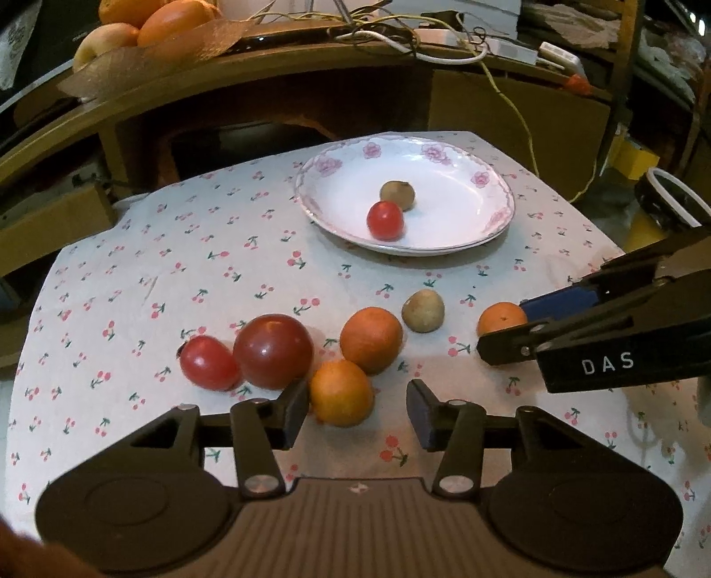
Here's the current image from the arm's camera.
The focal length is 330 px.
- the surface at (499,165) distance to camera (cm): 34.6
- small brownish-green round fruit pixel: (423,311)
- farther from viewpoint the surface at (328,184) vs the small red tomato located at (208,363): surface at (328,184)
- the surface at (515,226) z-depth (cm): 26.9
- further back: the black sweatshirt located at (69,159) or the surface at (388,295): no black sweatshirt in view
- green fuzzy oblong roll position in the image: not visible
